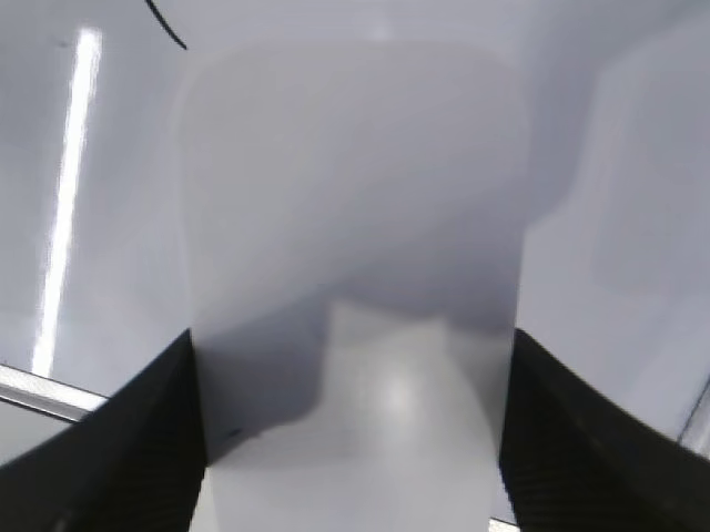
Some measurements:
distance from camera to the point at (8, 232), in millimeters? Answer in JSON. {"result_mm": 240}
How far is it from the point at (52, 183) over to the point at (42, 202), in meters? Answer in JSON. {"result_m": 0.010}
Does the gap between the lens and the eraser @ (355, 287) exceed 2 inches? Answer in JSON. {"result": true}
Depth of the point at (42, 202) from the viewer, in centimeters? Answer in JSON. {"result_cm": 23.4}
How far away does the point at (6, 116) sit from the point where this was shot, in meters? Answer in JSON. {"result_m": 0.226}
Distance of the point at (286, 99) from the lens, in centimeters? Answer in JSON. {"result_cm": 9.0}
